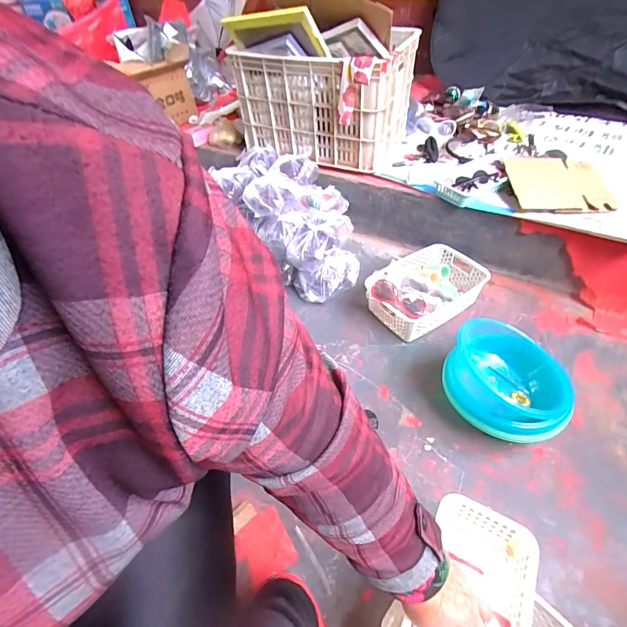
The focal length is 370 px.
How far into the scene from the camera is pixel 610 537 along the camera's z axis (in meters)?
0.625

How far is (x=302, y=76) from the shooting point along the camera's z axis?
3.488ft

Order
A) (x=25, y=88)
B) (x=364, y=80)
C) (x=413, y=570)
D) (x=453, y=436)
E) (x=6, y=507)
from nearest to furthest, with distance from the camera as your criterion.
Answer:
(x=25, y=88), (x=6, y=507), (x=413, y=570), (x=453, y=436), (x=364, y=80)

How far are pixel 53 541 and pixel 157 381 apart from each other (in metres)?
0.106

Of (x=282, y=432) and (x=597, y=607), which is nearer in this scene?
(x=282, y=432)

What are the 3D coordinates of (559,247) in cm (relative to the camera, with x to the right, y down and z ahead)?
(63.7, -17.0, 95.7)

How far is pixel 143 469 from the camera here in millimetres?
181

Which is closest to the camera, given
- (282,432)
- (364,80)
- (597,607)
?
(282,432)

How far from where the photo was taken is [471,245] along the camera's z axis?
1.084 meters

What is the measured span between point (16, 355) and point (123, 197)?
0.242 feet

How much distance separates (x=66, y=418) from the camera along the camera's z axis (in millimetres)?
156

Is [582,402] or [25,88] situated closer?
[25,88]

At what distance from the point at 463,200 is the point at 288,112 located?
61.6cm

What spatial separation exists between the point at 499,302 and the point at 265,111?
93.7 centimetres

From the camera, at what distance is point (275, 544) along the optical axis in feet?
2.066

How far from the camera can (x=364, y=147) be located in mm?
1114

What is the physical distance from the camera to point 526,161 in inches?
41.28

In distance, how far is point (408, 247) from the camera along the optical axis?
119.2 centimetres

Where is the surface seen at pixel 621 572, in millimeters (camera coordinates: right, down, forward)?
(494, 415, 593)

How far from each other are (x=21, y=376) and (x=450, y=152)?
4.379ft

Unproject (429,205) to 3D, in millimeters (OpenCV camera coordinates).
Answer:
(335, -310, 1065)

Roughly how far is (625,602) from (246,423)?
749mm

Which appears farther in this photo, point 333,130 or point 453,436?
point 333,130
